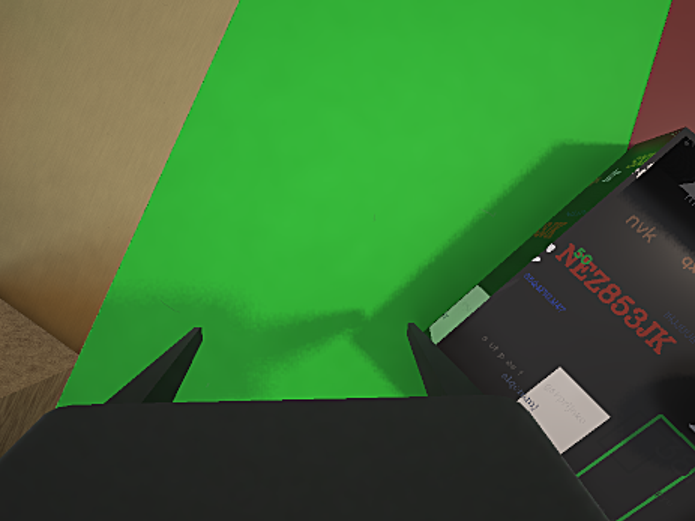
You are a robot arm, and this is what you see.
What's the camera depth reading for the tray at column 656, row 356?
a: 10.3 inches b: 6.9 inches

b

I want to know how far point column 59, row 156 is from the camera.
a: 38.3 inches b: 126.2 inches c: 69.5 inches d: 229.2 inches

a

quick check: point column 436, row 188 or point column 36, row 89 closer to cam?
a: point column 436, row 188 b: point column 36, row 89

a

Quick one: point column 601, row 246 or point column 146, row 77, which is farther out from the camera?
a: point column 146, row 77 b: point column 601, row 246

a

camera to point column 488, row 27 distance pls
a: 6.8 inches b: 13.1 inches

a

Does point column 215, row 92 lie beyond 10 inches of the camera?
a: No b: Yes

a

How much distance lies between the tray at column 656, row 356 and point column 215, row 92, point to point?
a: 5.0 inches b: 10.1 inches

b

